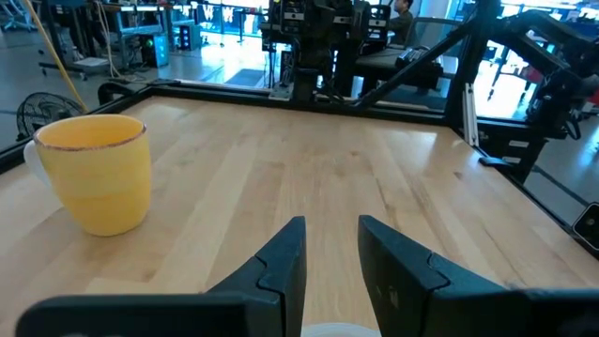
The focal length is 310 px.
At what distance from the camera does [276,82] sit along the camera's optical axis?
81.5cm

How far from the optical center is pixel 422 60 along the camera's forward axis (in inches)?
26.34

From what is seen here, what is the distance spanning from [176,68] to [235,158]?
12.470ft

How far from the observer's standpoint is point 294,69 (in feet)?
2.297

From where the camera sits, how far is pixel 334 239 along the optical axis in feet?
1.075

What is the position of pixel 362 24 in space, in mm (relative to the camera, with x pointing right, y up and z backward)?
(105, 239, -505)

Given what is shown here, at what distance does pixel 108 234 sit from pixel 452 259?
13.79 inches

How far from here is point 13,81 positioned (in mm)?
3374

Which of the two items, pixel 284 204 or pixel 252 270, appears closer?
pixel 252 270

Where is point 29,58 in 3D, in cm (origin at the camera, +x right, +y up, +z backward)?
(-379.8, 154.7, -429.2)

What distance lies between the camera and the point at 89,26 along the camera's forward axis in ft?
12.372

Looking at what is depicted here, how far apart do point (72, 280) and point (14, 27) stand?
689.3 centimetres

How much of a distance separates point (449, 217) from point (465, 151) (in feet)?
0.872

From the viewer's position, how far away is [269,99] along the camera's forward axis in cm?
72.2

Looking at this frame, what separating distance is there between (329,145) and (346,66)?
1.834 ft

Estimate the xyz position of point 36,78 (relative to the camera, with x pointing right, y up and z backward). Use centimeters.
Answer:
(-307.2, 105.3, -355.1)

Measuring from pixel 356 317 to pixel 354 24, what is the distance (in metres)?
0.440

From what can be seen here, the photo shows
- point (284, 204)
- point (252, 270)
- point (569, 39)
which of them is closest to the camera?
point (252, 270)

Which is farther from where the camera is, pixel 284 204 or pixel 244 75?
pixel 244 75

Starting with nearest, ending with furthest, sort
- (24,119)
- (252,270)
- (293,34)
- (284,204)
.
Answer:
1. (252,270)
2. (284,204)
3. (293,34)
4. (24,119)

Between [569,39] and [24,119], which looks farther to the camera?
[24,119]

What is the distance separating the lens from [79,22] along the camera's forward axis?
145.86 inches

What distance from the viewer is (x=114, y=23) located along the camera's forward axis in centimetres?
385.8
